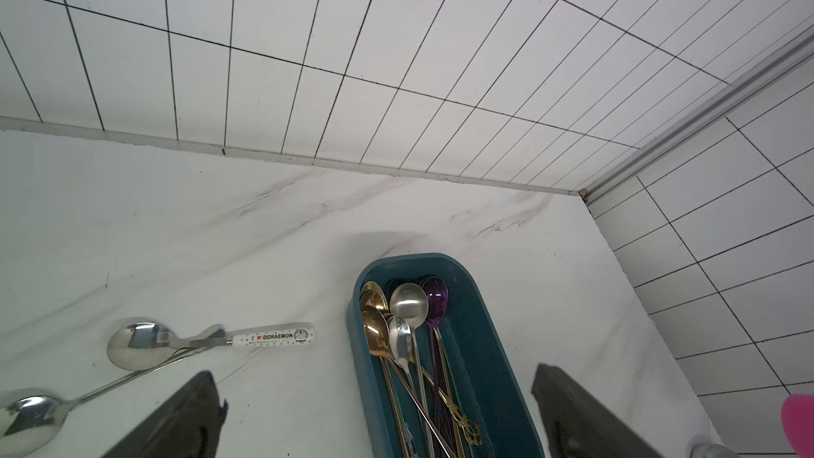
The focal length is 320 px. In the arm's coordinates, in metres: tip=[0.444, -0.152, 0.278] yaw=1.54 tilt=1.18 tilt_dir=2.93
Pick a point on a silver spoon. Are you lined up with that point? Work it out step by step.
Silver spoon: at (20, 426)
Going straight down, the gripper lands at: (250, 441)
Error right in the picture ~ -0.160 m
Error up in the picture ~ 0.005 m
Picture right, in the arm's axes = (cos(yaw), sin(yaw)) = (cos(1.54), sin(1.54)) = (0.031, 1.000)
Picture up, in the arm's axes = (-sin(yaw), cos(yaw)) = (-1.000, 0.031)
Move = error right * picture right + error up * picture up = -0.160 * (0.031, 1.000) + 0.005 * (-1.000, 0.031) = (-0.010, -0.160) m
Goal = tip + move = (0.444, -0.152) + (-0.010, -0.160) = (0.434, -0.312) m
Distance to move = sqrt((-0.010)**2 + (-0.160)**2) = 0.160 m
Lined up (within 0.02 m)? 0.160 >= 0.02, so no
